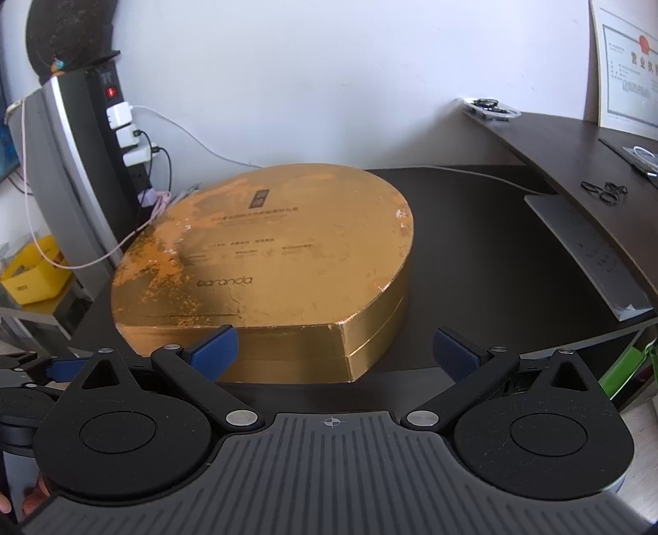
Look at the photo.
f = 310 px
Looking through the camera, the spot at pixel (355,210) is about 33.2 centimetres away.
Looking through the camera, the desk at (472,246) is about 39.7 centimetres away.
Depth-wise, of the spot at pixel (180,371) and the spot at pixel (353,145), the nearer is the spot at pixel (180,371).
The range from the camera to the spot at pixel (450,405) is 6.2 centimetres.
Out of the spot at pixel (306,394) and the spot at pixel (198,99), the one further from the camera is the spot at pixel (198,99).
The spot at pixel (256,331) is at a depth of 23.0 centimetres.
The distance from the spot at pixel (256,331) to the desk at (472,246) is 31.2 centimetres.
